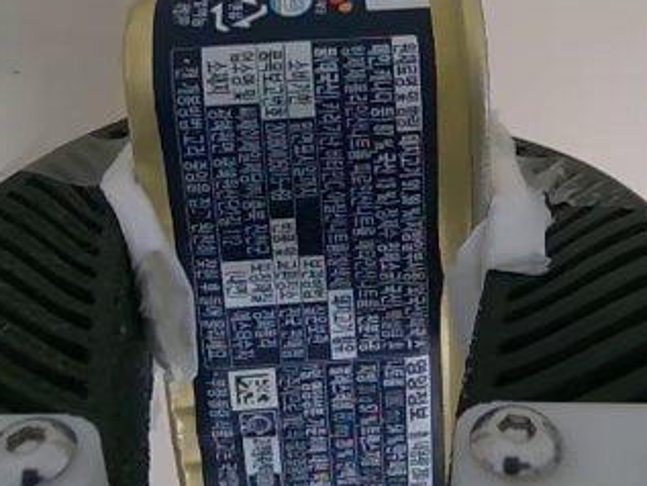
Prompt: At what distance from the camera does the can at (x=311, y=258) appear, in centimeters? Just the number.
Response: 11.3

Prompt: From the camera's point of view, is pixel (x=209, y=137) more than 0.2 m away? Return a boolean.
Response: False

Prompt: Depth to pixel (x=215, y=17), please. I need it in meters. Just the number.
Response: 0.098

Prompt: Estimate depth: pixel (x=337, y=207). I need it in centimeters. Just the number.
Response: 11.0

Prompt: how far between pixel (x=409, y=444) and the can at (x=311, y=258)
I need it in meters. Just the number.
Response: 0.032

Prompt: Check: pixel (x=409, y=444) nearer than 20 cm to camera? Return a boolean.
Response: True

